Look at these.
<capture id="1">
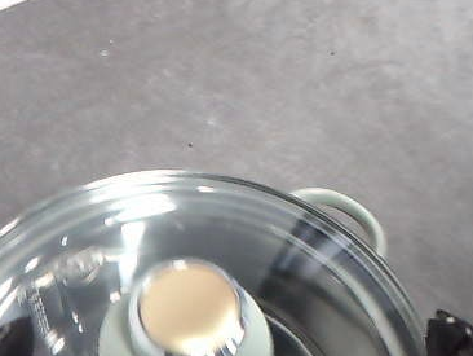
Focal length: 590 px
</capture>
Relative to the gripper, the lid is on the right.
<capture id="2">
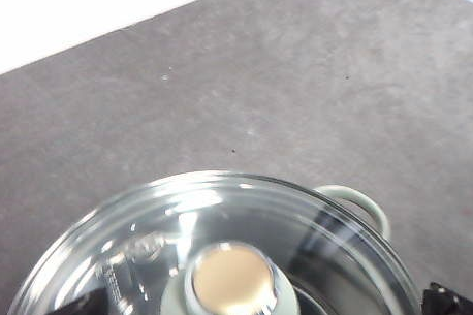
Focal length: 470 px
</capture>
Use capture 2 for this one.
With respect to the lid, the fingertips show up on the left side of the frame.
